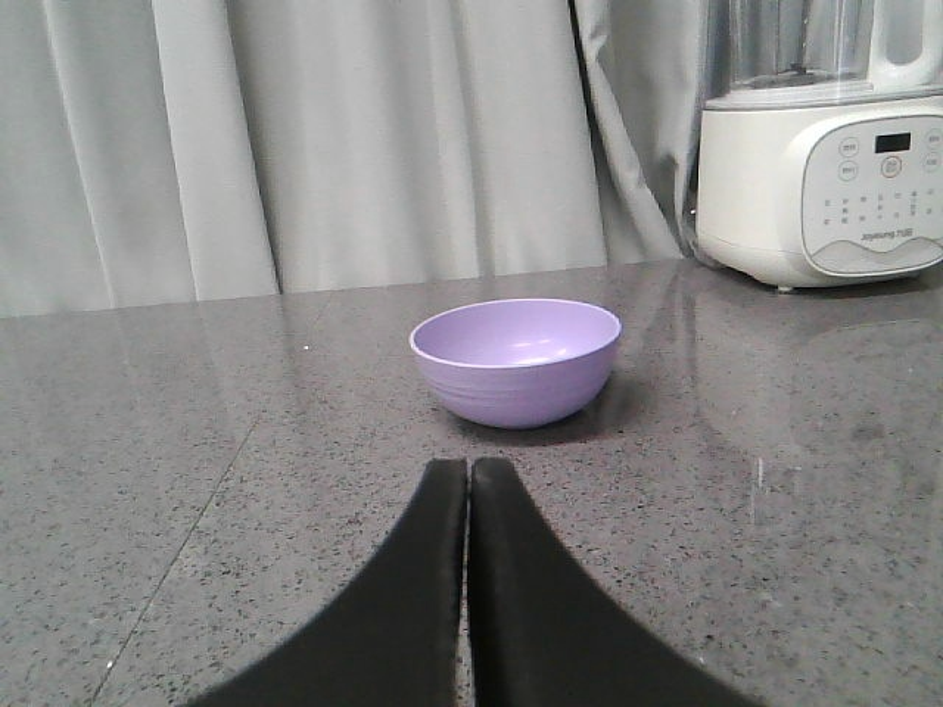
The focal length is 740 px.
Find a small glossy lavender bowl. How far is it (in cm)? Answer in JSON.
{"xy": [486, 371], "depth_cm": 41.1}
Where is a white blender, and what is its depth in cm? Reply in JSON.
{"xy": [819, 173], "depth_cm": 62.2}
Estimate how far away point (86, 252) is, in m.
0.853
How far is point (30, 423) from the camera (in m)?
0.546
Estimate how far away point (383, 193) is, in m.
0.837
